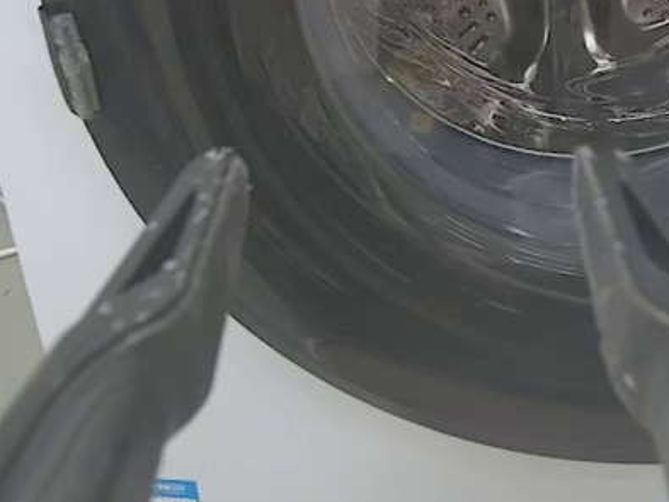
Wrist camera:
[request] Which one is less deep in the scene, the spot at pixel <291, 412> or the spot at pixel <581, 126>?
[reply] The spot at pixel <581, 126>.
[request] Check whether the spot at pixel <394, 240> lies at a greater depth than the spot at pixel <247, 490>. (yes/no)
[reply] No.
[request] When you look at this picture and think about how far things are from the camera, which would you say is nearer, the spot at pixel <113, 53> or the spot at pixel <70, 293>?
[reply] The spot at pixel <113, 53>.
